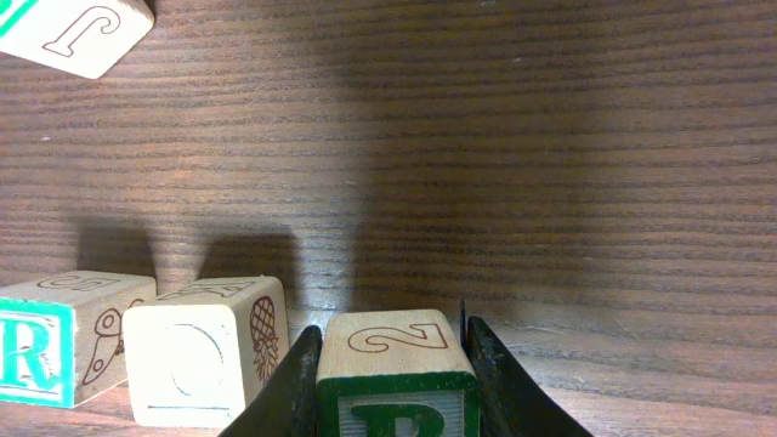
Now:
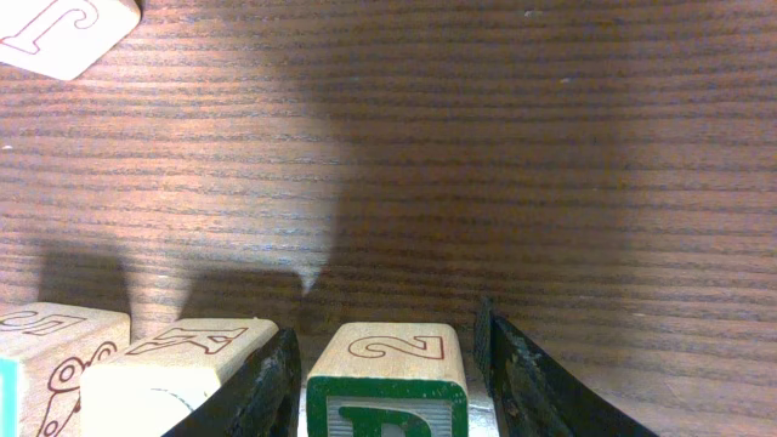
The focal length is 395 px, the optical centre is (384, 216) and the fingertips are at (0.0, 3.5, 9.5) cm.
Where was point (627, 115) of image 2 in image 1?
[571, 88]
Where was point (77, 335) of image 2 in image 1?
[114, 291]
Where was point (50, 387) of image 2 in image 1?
[96, 331]
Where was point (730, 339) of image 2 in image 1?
[664, 275]
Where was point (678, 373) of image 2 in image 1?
[622, 307]
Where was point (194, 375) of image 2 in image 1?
[213, 311]
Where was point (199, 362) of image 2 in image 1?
[217, 302]
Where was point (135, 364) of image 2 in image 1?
[165, 306]
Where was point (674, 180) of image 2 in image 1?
[613, 141]
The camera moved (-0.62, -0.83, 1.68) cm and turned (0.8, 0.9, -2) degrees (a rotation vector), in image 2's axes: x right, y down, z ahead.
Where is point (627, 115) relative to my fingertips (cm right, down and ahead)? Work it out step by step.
Same point in image 1: (571, 88)
Lens distortion: small
Without the rotation = (571, 88) rotated by (-0.8, -0.9, 2) degrees = (567, 101)
Parallax in x = 567 − 627 = -60 px
Pixels from centre = 567 − 384 = 183 px
Depth = (focal length × move right − pixels from centre × move ahead) ÷ parallax = (395 × (-0.62) − 183 × 1.68) ÷ (-60) = (-244.9 − 307.44) ÷ (-60) = -552.34 ÷ (-60) = 9.2 cm
Right of the camera = (x − centre x) × depth ÷ focal length = (627 − 384) × 9.2 ÷ 395 = 5.7 cm
Down from the camera = (y − centre y) × depth ÷ focal length = (115 − 216) × 9.2 ÷ 395 = -2.4 cm
Offset = (right, down, depth) − fingertips = (5.7, -2.4, 9.2) − (0.0, 3.5, 9.5) = (5.7, -5.9, -0.3) cm
Between the fingers? no
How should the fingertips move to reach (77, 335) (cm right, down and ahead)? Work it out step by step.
Same point in image 1: (114, 291)
Lens distortion: small
Without the rotation = (114, 291) rotated by (-0.8, -0.9, 2) degrees = (101, 288)
Parallax in y = 288 − 335 = -47 px
Pixels from centre = 288 − 216 = 72 px
Depth = (focal length × move down − pixels from centre × move ahead) ÷ parallax = (395 × (-0.83) − 72 × 1.68) ÷ (-47) = (-327.85 − 120.96) ÷ (-47) = -448.81 ÷ (-47) = 9.5 cm
Right of the camera = (x − centre x) × depth ÷ focal length = (77 − 384) × 9.5 ÷ 395 = -7.4 cm
Down from the camera = (y − centre y) × depth ÷ focal length = (335 − 216) × 9.5 ÷ 395 = 2.9 cm
Offset = (right, down, depth) − fingertips = (-7.4, 2.9, 9.5) − (0.0, 3.5, 9.5) = (-7.4, -0.6, 0.0) cm
Between the fingers? no
